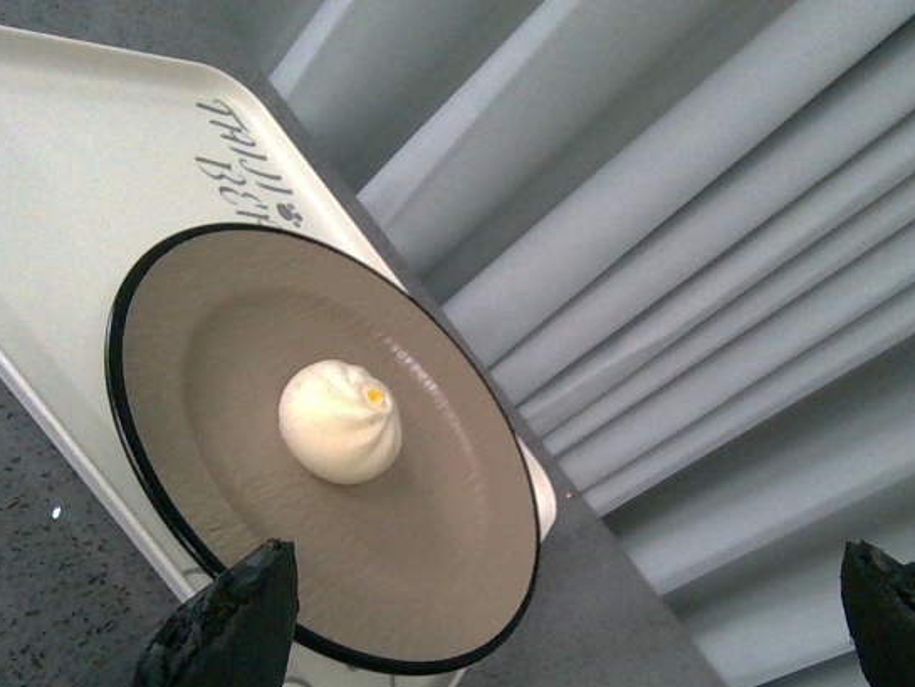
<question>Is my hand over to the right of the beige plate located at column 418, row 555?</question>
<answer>yes</answer>
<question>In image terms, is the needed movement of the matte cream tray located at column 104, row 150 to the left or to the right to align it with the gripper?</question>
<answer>right</answer>
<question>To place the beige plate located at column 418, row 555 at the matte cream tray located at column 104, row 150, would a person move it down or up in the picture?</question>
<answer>up</answer>
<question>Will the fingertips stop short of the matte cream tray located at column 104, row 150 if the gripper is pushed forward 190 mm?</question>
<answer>yes</answer>
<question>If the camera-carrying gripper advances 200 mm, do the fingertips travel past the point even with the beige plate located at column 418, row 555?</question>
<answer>yes</answer>
